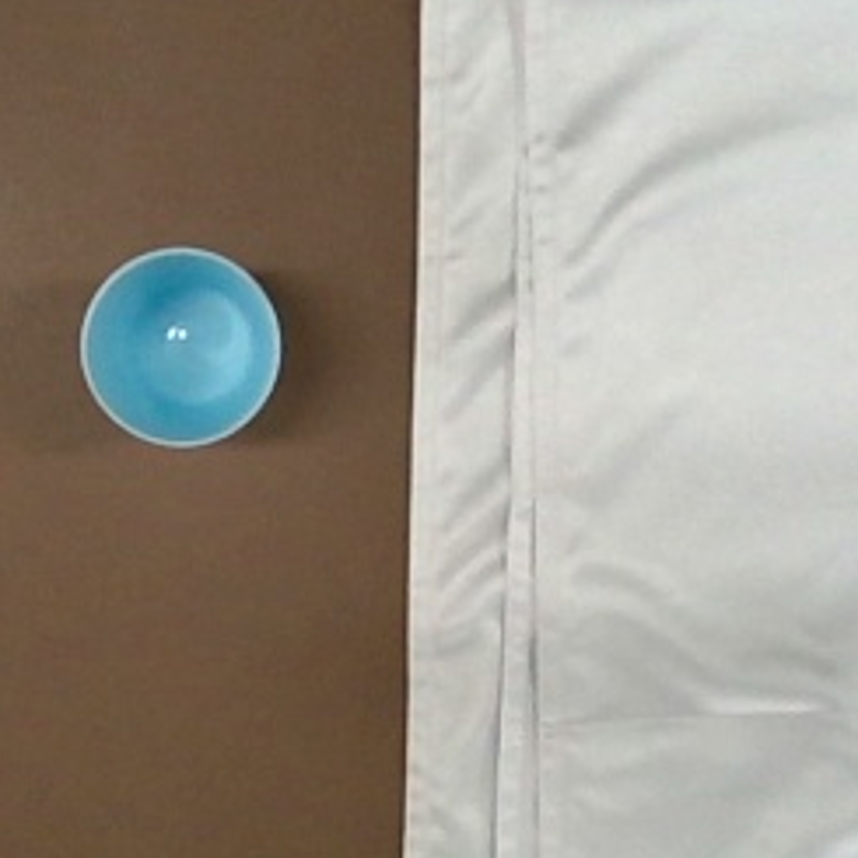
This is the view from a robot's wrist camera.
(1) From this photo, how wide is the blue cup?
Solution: 3.3 inches.
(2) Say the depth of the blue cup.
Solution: 23.8 inches.
